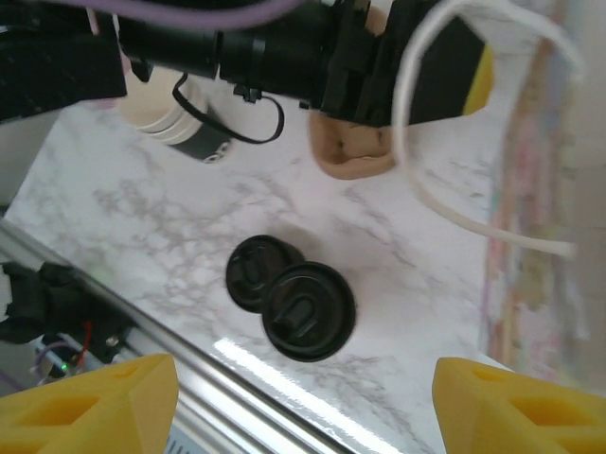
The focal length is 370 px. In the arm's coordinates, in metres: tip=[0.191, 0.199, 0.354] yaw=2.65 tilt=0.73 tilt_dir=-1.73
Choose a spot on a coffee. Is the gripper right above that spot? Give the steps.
Coffee: at (308, 310)
Spot straight below the gripper: (394, 338)
Gap right in the image ≈ -0.064 m
Gap up in the image ≈ 0.026 m
Image right, in the arm's axes = (cos(yaw), sin(yaw)) = (cos(2.65), sin(2.65)) = (-0.882, 0.472)
Image up, in the arm's axes = (-sin(yaw), cos(yaw)) = (-0.472, -0.882)
Move = gap right * image right + gap up * image up = -0.064 * (-0.882, 0.472) + 0.026 * (-0.472, -0.882) = (0.044, -0.053) m
New position = tip + move = (0.191, 0.199) + (0.044, -0.053) = (0.235, 0.146) m
Distance to move = sqrt(0.044^2 + (-0.053)^2) = 0.069 m
Lined up (within 0.02 m)? 0.069 >= 0.02, so no
